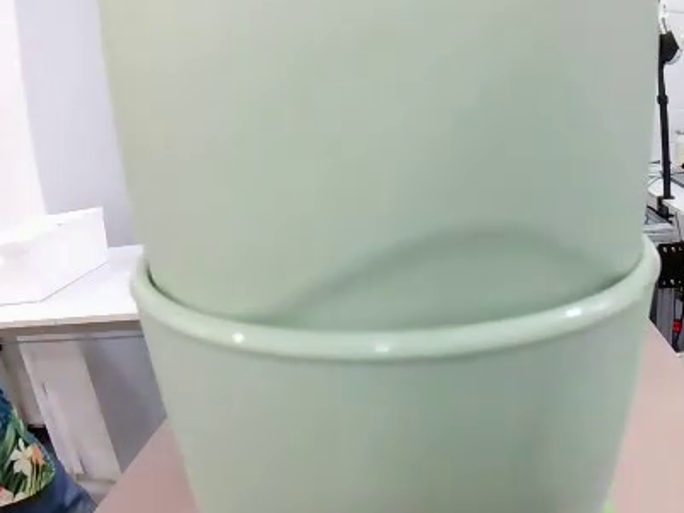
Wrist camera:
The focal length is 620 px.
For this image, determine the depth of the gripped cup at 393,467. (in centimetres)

The distance from the camera to the gripped cup at 393,467 comes out to 6.8 centimeters.

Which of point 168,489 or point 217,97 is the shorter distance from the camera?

Between point 217,97 and point 168,489, the nearer to the camera turns out to be point 217,97.

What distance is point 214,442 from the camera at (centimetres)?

In this image, the depth of point 214,442 is roughly 7.7 centimeters.

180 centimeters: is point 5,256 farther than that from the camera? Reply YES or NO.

NO.

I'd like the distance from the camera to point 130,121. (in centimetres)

The depth at point 130,121 is 7.0 centimeters.

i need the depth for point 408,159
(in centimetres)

The range from the camera to point 408,159 is 5.8 centimeters.

